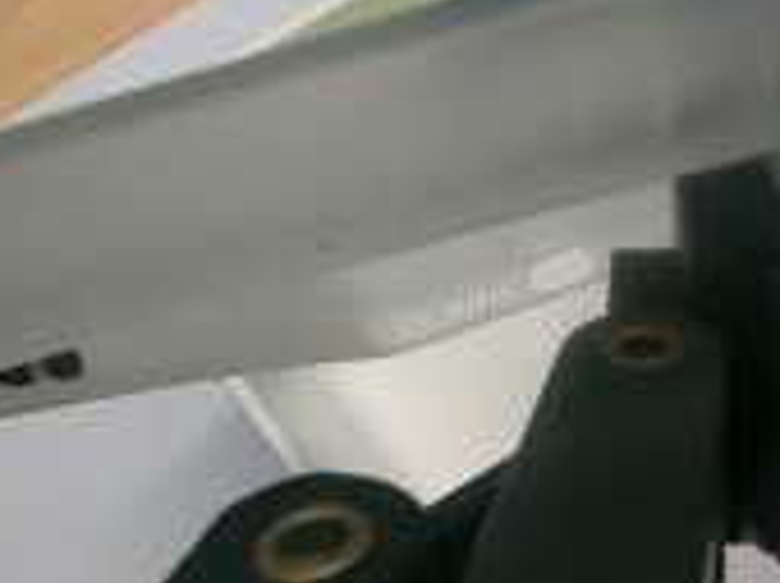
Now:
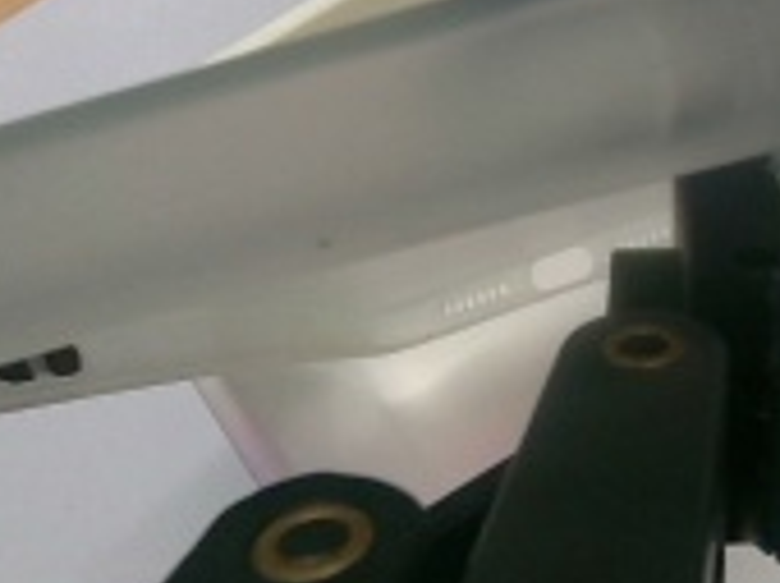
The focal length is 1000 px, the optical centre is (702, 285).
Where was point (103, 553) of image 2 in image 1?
[93, 536]
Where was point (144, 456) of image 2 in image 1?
[127, 455]
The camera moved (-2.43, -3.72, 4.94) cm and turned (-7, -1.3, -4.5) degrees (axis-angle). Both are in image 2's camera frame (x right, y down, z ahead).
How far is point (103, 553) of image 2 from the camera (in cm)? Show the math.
Same point in image 1: (93, 536)
Lens distortion: small
With the camera's turn undone = (93, 536) rotated by (7, 1.3, 4.5) degrees = (123, 361)
Shift in y = 361 − 553 = -192 px
Pixels from centre = 361 − 285 = 76 px
Depth = (focal length × move down − pixels from centre × move ahead) ÷ shift = (1000 × (-3.72) − 76 × 4.94) ÷ (-192) = (-3720 − 375.44) ÷ (-192) = -4095.44 ÷ (-192) = 21.3 cm
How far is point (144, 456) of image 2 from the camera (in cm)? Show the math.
Same point in image 1: (127, 455)
Lens distortion: small
With the camera's turn undone = (127, 455) rotated by (7, 1.3, 4.5) degrees = (156, 287)
Shift in y = 287 − 456 = -169 px
Pixels from centre = 287 − 285 = 2 px
Depth = (focal length × move down − pixels from centre × move ahead) ÷ shift = (1000 × (-3.72) − 2 × 4.94) ÷ (-169) = (-3720 − 9.88) ÷ (-169) = -3729.88 ÷ (-169) = 22.1 cm
